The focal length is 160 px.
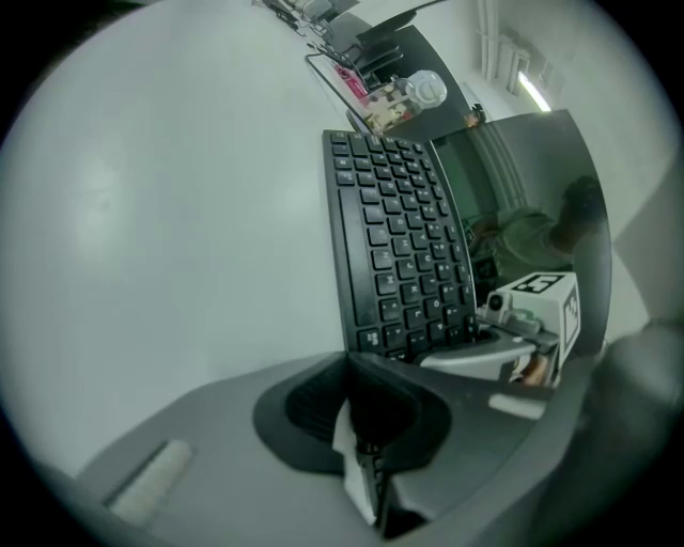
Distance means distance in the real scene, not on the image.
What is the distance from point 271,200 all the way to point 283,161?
3.7cm

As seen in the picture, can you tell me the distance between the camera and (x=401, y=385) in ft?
0.205

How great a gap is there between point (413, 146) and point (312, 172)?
0.431 ft

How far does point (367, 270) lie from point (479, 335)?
13.3 centimetres

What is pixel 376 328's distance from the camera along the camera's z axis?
0.386 feet

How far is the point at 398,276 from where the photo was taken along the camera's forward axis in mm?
126

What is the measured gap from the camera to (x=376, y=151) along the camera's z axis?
143 millimetres

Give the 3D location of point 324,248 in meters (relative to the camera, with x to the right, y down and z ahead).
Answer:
(-0.016, -0.019, 0.122)

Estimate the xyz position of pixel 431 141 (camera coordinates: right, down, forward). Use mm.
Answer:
(175, -270, 252)

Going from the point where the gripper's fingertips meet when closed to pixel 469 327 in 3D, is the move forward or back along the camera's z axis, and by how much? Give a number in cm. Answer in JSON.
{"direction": "forward", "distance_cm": 2.1}

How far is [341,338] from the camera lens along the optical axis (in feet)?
0.388

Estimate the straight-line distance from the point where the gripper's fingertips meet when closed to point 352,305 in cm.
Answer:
3.1

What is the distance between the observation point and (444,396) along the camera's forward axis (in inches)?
1.76

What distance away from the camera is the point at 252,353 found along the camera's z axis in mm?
61

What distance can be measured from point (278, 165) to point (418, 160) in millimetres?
151

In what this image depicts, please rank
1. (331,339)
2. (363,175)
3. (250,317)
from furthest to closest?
1. (363,175)
2. (331,339)
3. (250,317)

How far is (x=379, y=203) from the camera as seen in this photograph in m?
0.134

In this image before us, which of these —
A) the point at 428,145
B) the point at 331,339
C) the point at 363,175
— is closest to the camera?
the point at 331,339

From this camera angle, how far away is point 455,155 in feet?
0.771

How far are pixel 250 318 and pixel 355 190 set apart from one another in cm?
12.5

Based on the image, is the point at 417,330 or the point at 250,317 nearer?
the point at 250,317

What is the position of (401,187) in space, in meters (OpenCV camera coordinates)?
(0.053, -0.082, 0.139)

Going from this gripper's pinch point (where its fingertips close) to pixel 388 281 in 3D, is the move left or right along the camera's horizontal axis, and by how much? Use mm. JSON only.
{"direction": "right", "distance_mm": 26}

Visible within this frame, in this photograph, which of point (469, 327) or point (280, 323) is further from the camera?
point (469, 327)

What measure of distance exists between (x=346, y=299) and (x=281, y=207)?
0.076 m

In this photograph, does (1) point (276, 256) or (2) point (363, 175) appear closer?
(1) point (276, 256)

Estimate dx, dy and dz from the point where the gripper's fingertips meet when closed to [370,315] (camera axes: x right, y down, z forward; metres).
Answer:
(0.011, -0.021, 0.008)
